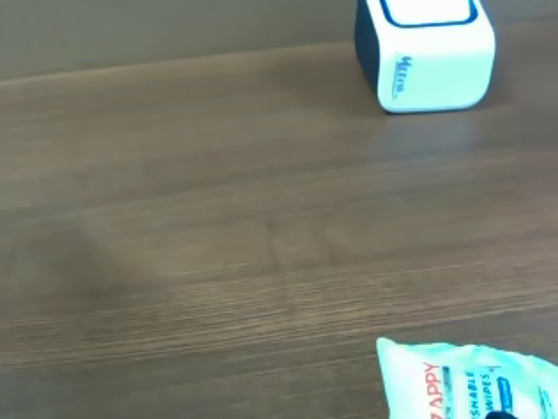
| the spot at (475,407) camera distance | 239 mm. |
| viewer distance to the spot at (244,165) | 432 mm. |
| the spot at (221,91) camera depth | 529 mm. |
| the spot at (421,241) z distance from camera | 368 mm. |
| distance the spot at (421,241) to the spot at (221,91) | 247 mm. |
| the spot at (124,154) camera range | 441 mm. |
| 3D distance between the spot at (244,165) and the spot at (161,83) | 161 mm. |
